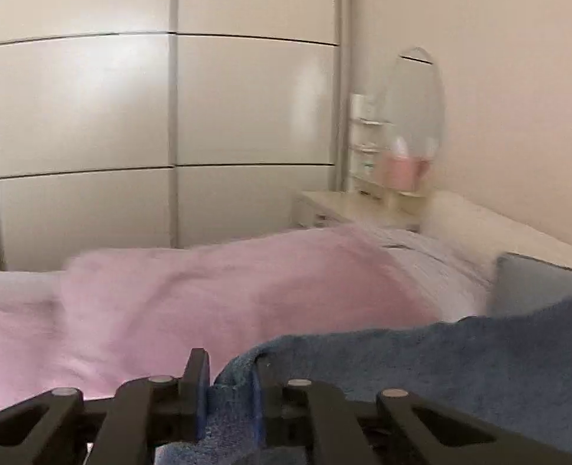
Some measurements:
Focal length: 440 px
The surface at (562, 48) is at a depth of 1.00 m.
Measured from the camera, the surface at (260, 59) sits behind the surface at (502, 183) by 0.71 m.
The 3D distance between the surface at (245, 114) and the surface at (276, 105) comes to 0.16 m.
